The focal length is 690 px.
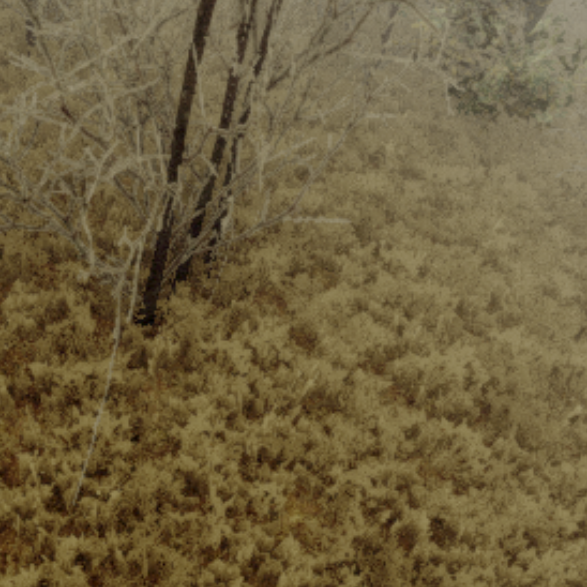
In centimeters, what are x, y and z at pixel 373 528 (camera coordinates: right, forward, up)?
(67, 578, -199)

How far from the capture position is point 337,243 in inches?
360

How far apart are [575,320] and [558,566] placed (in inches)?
154

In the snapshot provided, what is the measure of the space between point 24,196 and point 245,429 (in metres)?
2.89

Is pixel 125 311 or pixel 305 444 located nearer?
pixel 305 444

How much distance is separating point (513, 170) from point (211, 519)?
9083 mm

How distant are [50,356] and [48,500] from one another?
1411 millimetres

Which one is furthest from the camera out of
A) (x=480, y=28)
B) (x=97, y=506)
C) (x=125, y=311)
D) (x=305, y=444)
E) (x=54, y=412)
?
(x=480, y=28)

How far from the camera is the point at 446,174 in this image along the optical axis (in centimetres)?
1069

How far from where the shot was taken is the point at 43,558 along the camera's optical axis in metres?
4.78

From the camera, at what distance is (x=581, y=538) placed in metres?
6.29

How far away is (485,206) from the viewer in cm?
1052

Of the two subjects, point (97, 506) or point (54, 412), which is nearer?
point (97, 506)

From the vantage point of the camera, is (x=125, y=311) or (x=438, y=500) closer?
(x=438, y=500)

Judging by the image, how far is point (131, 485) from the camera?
549 cm

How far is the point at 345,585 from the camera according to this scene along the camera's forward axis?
5278mm

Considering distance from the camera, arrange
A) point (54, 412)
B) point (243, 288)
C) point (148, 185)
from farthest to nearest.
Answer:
1. point (243, 288)
2. point (54, 412)
3. point (148, 185)

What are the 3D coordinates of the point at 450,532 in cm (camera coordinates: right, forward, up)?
(144, 632, -221)

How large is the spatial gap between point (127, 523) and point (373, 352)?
11.5ft

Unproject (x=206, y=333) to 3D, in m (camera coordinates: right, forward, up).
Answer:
(-0.90, 6.98, -0.42)

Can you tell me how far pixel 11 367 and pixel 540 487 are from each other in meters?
5.25

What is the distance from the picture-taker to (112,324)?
7162 mm

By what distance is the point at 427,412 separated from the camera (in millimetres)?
7515
